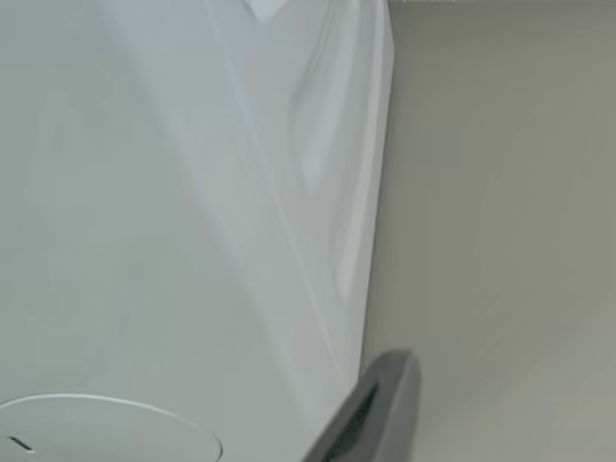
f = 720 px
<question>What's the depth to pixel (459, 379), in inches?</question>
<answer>20.4 inches</answer>
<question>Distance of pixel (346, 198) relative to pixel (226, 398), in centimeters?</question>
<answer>17.8 centimeters</answer>
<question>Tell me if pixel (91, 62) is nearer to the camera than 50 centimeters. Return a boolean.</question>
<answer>true</answer>
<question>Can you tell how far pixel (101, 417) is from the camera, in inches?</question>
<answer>16.5 inches</answer>
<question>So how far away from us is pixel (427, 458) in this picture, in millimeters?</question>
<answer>480 millimeters</answer>
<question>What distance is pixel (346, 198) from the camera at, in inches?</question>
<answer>20.4 inches</answer>
